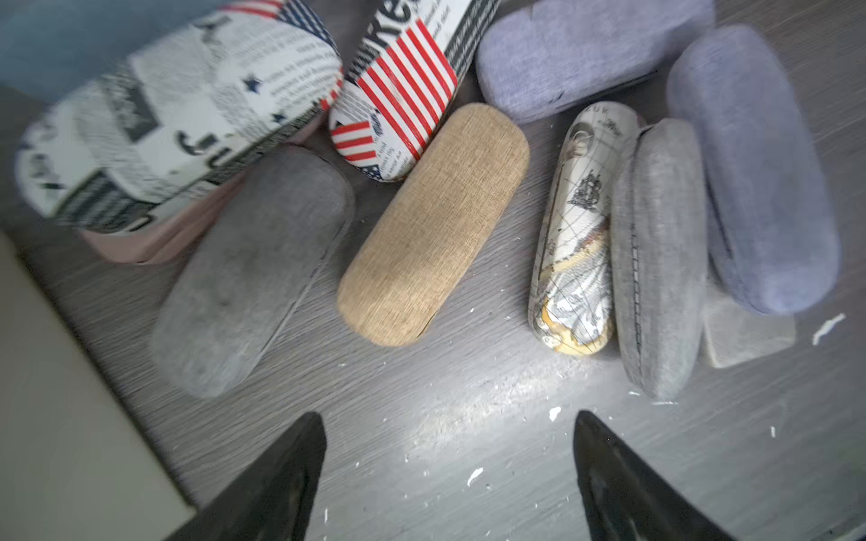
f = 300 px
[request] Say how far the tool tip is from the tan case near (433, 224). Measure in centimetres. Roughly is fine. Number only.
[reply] 11
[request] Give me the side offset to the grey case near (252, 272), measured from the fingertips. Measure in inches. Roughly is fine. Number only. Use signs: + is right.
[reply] -4
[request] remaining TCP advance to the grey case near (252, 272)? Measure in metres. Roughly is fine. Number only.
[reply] 0.08
